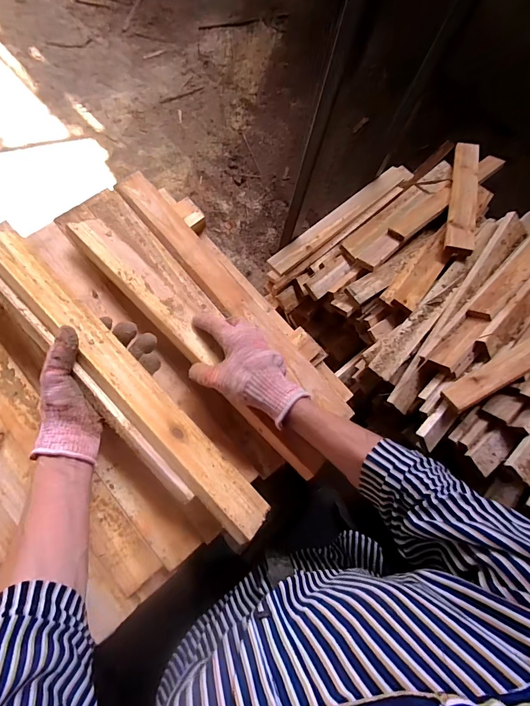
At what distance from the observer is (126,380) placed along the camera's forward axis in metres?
0.429

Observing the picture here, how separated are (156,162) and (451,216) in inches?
51.18

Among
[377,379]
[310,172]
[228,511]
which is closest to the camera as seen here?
[228,511]

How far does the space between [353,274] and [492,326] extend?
32.7cm

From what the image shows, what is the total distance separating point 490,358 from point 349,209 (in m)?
0.522

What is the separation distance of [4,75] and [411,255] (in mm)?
2010

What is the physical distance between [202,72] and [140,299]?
1.911m

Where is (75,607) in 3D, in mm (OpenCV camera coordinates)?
(-162, 219, 315)

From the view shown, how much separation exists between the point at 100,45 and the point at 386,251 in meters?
1.906

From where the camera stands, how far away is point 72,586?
324mm

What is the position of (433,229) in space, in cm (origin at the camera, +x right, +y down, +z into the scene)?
(47.8, -35.0, 104.2)

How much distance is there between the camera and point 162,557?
44.7 cm

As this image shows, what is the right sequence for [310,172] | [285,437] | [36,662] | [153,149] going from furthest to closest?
[153,149] > [310,172] > [285,437] > [36,662]

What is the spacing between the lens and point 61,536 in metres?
0.342

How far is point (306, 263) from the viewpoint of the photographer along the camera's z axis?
963mm

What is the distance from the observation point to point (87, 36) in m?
1.798

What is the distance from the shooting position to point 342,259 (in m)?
0.933

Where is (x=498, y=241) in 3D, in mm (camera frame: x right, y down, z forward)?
(563, -267, 883)

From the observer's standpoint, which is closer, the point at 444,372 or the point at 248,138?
the point at 444,372

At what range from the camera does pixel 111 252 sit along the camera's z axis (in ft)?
1.674

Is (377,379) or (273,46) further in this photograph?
(273,46)

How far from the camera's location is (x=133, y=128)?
1682mm

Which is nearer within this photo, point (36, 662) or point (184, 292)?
point (36, 662)
